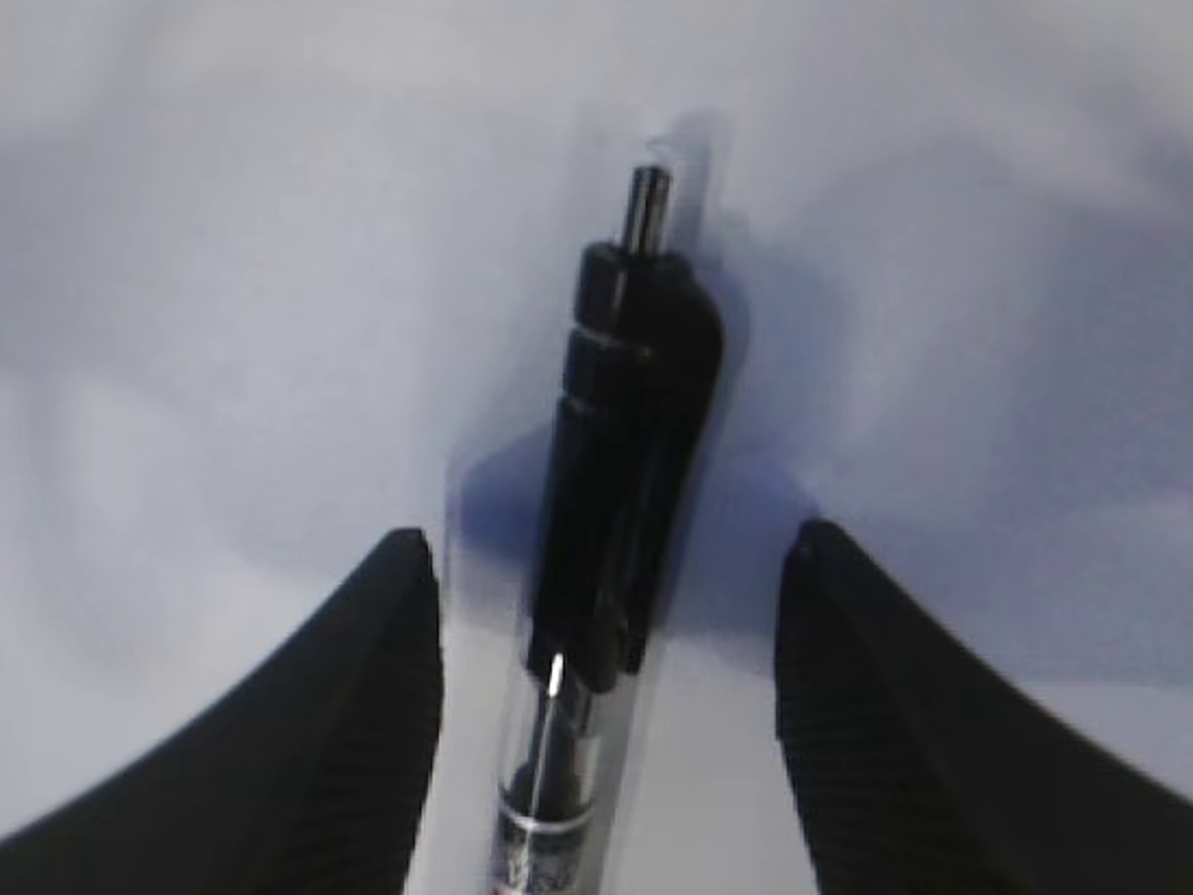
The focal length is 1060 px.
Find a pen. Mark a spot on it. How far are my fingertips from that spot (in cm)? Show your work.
Where the fingertips would meet: pixel (605, 554), depth ≈ 12.1 cm
Pen: pixel (642, 363), depth ≈ 10.7 cm
Forward = object depth − fingertip depth = 10.7 − 12.1 = -1.4 cm
Right of the fingertips ≈ 0.4 cm
Down from the fingertips ≈ -2.2 cm
Straight-line distance = √(forward² + right² + down²) = √((-1.4)² + 0.4² + (-2.2)²) = 2.6 cm
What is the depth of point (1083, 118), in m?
0.101
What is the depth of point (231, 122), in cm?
11.6
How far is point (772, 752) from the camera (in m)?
0.127
